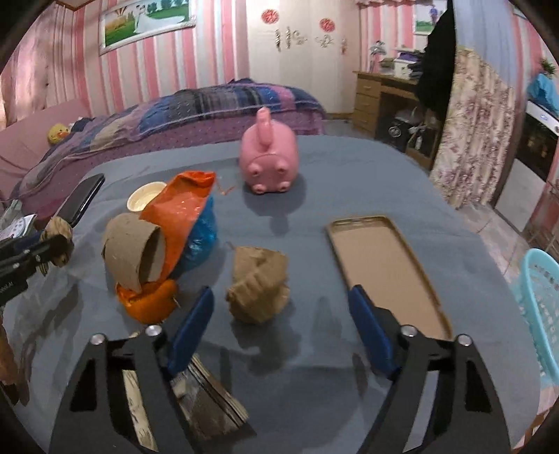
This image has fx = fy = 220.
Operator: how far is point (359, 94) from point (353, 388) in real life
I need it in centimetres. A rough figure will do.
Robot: Approximately 257cm.
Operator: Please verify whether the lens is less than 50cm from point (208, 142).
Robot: no
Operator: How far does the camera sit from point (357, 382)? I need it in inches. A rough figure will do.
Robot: Depth: 4in.
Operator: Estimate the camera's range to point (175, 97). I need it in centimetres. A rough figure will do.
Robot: About 130cm.
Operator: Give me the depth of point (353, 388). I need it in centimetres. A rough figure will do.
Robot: About 10cm from the camera.
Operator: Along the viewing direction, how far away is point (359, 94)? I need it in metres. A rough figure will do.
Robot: It's roughly 1.93m from the lens.
